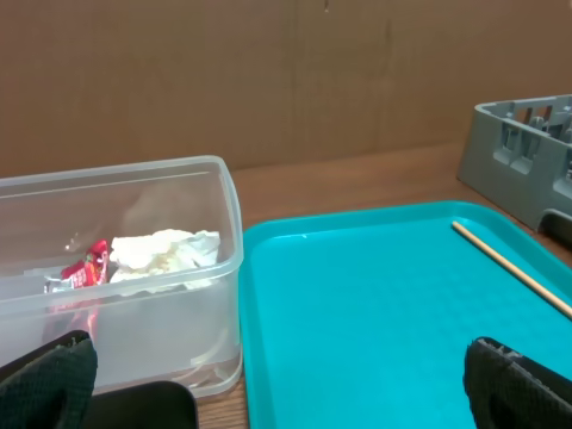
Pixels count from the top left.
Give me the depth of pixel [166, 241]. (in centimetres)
33.9 centimetres
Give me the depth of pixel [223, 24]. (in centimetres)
51.4 centimetres
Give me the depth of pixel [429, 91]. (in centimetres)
63.0 centimetres
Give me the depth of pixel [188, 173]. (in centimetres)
37.6 centimetres
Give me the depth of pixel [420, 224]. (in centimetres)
45.3 centimetres
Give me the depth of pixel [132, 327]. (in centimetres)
23.9 centimetres
